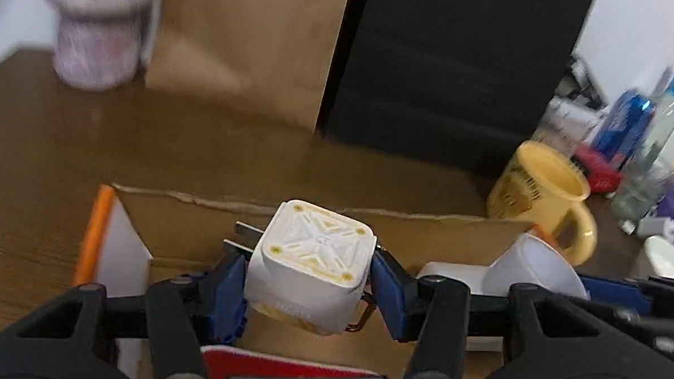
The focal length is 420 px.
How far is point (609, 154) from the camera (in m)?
0.58
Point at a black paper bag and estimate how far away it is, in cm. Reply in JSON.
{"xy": [470, 19], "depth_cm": 39.0}
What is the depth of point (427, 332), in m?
0.08
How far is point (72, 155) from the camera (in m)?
0.33
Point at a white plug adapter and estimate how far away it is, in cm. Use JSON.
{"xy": [312, 267], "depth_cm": 13.5}
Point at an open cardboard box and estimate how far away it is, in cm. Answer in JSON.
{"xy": [200, 227], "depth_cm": 25.6}
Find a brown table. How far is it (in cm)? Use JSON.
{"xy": [3, 177], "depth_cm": 28.6}
